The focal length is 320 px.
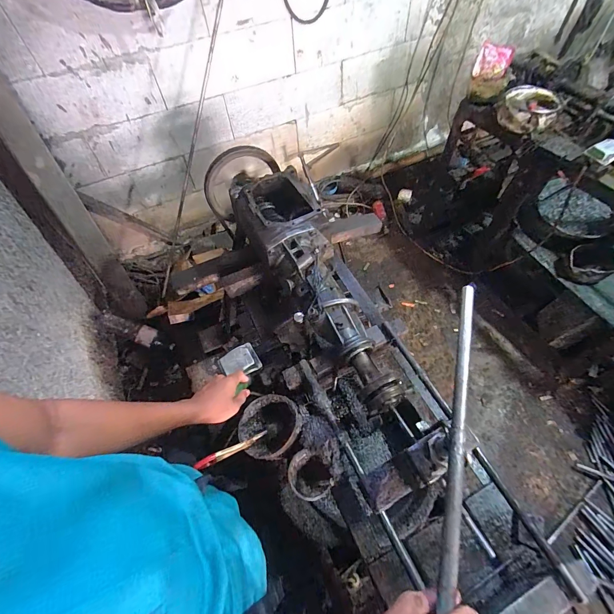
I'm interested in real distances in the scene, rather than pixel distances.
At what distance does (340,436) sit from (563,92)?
1.403 m

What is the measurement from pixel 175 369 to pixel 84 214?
726mm

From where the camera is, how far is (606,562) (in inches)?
40.14

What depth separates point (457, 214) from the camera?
1733 millimetres

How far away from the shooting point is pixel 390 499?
1.735 ft

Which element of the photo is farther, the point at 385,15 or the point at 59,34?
the point at 385,15

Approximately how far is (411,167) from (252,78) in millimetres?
1108

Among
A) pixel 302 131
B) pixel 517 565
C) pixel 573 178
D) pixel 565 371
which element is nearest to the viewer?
pixel 517 565

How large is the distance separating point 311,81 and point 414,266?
1020 mm

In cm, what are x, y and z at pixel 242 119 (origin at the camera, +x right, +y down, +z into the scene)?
(-30.6, -89.0, 154.1)

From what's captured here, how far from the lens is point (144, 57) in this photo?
4.028 feet

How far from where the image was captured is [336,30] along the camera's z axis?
139.6 centimetres

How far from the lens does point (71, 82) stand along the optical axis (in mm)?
1195

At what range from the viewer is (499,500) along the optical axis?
1.948ft

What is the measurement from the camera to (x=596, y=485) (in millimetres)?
1153

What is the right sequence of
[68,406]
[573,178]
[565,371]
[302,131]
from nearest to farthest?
[68,406]
[573,178]
[565,371]
[302,131]

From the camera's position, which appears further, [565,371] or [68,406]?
[565,371]

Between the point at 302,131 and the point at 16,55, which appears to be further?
the point at 302,131

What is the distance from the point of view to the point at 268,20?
1282mm

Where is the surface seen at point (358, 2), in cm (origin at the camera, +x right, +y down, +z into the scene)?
(21.5, -128.3, 136.4)

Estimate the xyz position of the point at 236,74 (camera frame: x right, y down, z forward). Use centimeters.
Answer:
(-30.3, -99.9, 138.9)

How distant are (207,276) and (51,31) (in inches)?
40.99

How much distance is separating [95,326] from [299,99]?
4.622 feet
